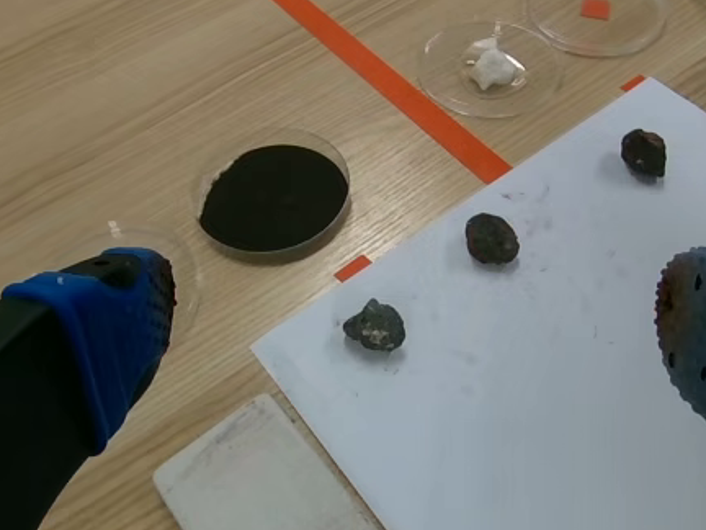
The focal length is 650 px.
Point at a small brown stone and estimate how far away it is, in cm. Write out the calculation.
Pixel: (641, 146)
Opposite edges: (643, 131), (643, 175)
Size in the image = 175 - 131 = 44 px
Actual size ≈ 2.4 cm
Depth = focal length * actual size / size in the image = 650 * 2.4 / 44 = 35.5 cm
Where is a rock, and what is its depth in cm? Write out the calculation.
Pixel: (376, 326)
Opposite edges: (360, 313), (395, 347)
Size in the image = sqrt((395 - 360)^2 + (347 - 313)^2) = 49 px
Actual size ≈ 2.3 cm
Depth = focal length * actual size / size in the image = 650 * 2.3 / 49 = 30.5 cm
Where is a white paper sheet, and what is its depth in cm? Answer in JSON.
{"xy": [525, 449], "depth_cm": 28.0}
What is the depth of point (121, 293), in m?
0.10
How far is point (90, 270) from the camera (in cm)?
9.7
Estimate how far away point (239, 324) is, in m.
0.32
